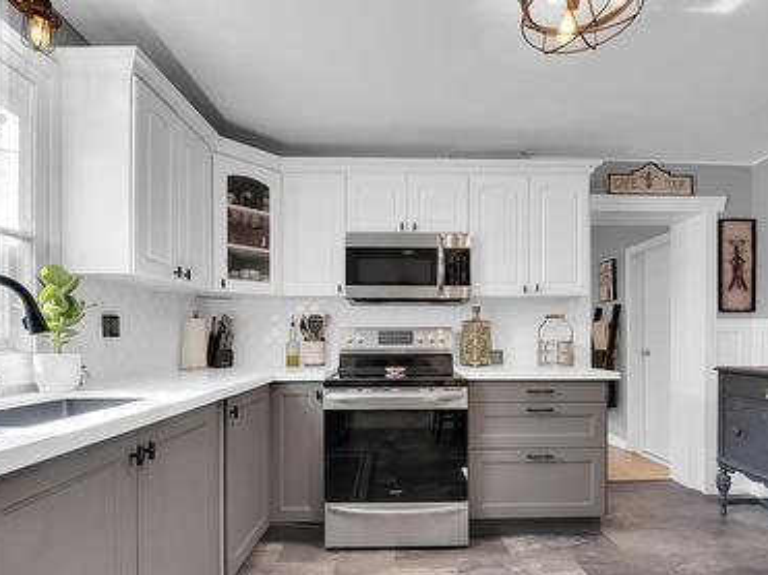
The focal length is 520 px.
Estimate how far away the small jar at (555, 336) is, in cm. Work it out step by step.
Edge pixels: (555, 313), (555, 366)
Real size: about 35.9 cm
Size in the image = 366 - 313 = 53 px
Distance from the camera = focal length * real size / size in the image = 520 * 35.9 / 53 = 352.2 cm
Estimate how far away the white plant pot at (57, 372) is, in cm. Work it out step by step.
Edge pixels: (32, 372), (83, 372)
Real size: about 18.2 cm
Size in the image = 83 - 32 = 51 px
Distance from the camera = focal length * real size / size in the image = 520 * 18.2 / 51 = 185.6 cm
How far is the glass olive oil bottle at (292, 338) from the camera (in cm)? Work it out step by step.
Edge pixels: (293, 315), (293, 367)
Real size: about 34.8 cm
Size in the image = 367 - 315 = 52 px
Distance from the camera = focal length * real size / size in the image = 520 * 34.8 / 52 = 348.0 cm
